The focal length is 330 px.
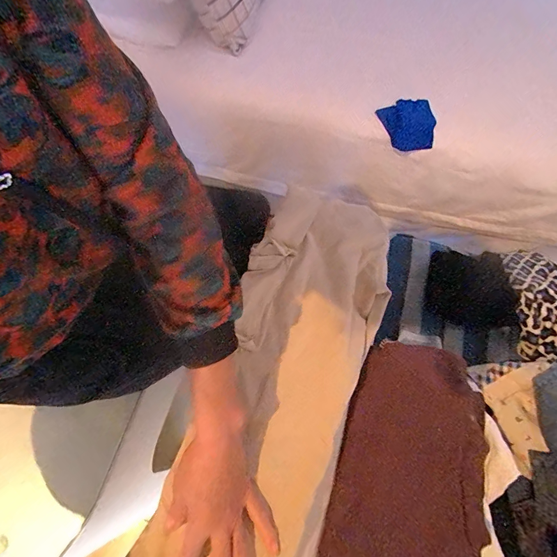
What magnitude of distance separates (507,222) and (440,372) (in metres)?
0.77

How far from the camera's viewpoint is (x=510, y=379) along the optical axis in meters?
0.61

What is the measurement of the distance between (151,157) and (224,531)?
0.36 meters

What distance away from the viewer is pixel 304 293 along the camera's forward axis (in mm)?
472

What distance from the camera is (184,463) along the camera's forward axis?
1.133ft

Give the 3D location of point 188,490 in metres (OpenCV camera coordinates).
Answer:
(-0.092, 0.217, 0.335)

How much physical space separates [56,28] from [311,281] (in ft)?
1.21

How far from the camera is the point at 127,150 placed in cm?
23.4

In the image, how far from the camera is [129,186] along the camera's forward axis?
9.89 inches

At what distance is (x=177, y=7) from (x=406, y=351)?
0.98 meters

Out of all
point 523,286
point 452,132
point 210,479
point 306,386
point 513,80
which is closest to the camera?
point 210,479

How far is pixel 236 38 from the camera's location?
0.92m

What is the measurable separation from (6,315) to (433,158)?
0.96m

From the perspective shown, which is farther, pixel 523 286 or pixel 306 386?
pixel 523 286

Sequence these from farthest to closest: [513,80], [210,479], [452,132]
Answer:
1. [452,132]
2. [513,80]
3. [210,479]

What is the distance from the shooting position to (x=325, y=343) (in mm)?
438

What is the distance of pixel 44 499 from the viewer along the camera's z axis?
748mm

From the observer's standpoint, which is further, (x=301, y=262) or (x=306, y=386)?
(x=301, y=262)

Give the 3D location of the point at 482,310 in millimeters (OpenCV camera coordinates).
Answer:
(446, 70, 716)

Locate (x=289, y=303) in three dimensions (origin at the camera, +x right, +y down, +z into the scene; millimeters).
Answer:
(16, 35, 463)

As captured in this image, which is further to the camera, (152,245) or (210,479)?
(210,479)

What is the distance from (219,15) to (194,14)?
75mm

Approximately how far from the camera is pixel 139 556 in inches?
14.59
